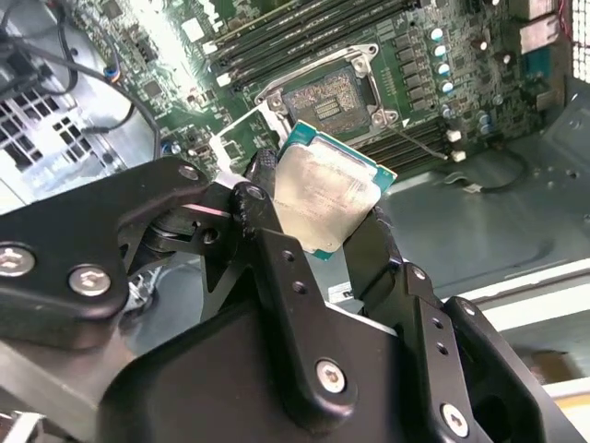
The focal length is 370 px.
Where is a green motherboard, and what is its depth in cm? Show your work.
Location: (373, 71)
Endpoints: (128, 89), (525, 89)
Span in pixels = 525 - 128 = 397 px
Real span ≈ 31.4 cm
Distance from the camera = focal length * real span / span in pixels = 370 * 31.4 / 397 = 29.3 cm
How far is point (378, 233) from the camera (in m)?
0.139
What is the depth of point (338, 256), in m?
0.299
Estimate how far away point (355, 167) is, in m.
0.138
